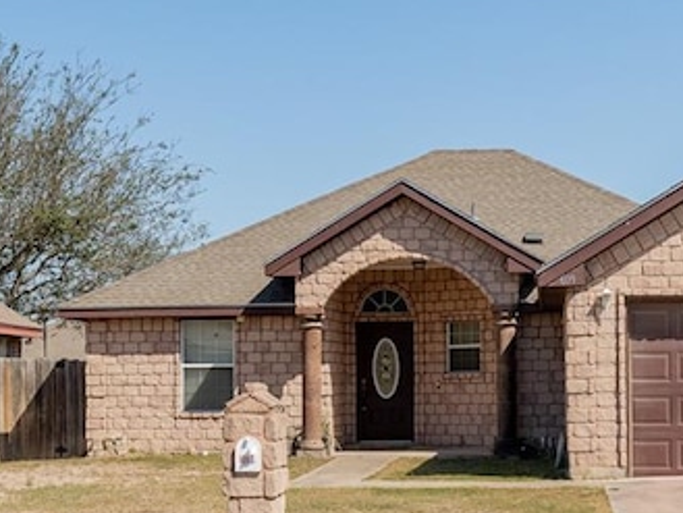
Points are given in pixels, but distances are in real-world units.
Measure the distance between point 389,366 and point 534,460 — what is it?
4.39 m

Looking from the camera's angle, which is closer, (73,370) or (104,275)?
(73,370)

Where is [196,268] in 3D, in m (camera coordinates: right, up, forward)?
(-2.92, -0.26, 24.68)

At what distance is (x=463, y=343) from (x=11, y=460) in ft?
32.3

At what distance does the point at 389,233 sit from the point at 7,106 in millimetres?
23298

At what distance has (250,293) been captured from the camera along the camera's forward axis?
2323cm

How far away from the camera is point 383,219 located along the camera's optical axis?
21.4 m

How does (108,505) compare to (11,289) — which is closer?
(108,505)

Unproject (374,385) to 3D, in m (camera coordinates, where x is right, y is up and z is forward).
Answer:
(0.66, -2.56, 23.78)

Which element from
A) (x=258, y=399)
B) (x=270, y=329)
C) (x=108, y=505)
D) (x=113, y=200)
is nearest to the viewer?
(x=258, y=399)

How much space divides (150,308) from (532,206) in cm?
809

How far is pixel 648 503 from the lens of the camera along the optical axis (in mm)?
13882

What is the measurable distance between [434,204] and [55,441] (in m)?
10.4

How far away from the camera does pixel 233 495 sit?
930 cm

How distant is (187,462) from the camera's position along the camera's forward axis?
22041 millimetres

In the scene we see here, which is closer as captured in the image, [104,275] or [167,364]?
[167,364]

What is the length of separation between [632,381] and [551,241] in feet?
21.6

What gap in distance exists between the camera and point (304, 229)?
1024 inches

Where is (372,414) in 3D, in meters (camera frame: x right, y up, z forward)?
(0.62, -3.14, 23.77)

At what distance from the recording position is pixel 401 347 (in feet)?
77.3

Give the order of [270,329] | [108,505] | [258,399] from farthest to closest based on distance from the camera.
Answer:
[270,329] → [108,505] → [258,399]

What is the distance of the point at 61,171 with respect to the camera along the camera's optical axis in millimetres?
41770

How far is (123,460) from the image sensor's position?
902 inches
